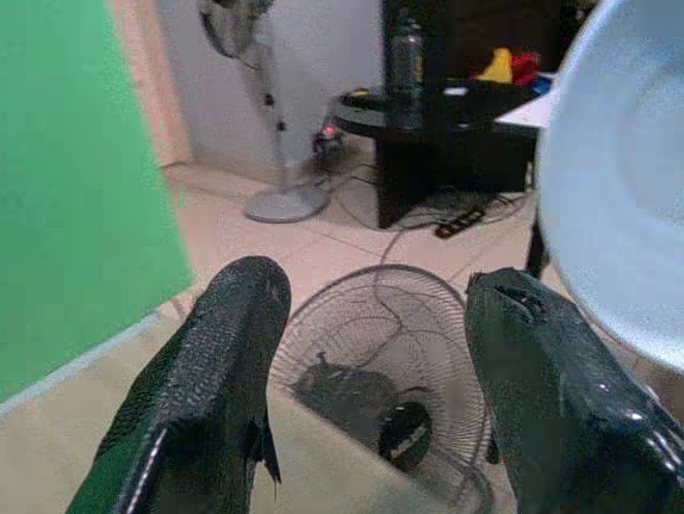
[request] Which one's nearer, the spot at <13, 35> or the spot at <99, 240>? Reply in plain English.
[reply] Between the spot at <13, 35> and the spot at <99, 240>, the one that comes first in depth is the spot at <13, 35>.
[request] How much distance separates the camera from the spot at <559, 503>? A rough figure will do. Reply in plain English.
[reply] The image puts the spot at <559, 503> at a depth of 7 centimeters.
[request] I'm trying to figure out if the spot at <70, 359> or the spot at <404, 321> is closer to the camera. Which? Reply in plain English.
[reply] Of the spot at <70, 359> and the spot at <404, 321>, nearest the camera position is the spot at <70, 359>.
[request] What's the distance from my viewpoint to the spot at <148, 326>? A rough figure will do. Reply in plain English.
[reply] The estimated depth of the spot at <148, 326> from the camera is 35 centimeters.
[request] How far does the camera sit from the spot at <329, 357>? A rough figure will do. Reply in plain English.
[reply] The z-distance from the camera to the spot at <329, 357> is 73 centimeters.
